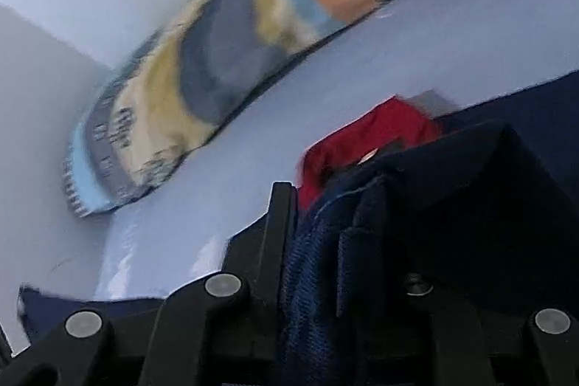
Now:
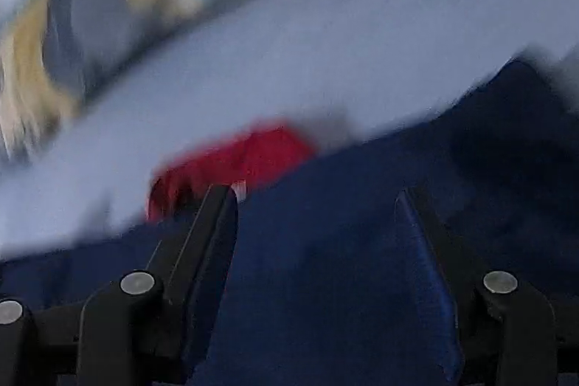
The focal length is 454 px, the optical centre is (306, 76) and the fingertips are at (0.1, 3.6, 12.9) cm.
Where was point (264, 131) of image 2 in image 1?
[384, 109]
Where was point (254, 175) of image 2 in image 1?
[380, 143]
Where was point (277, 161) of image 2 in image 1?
[397, 129]
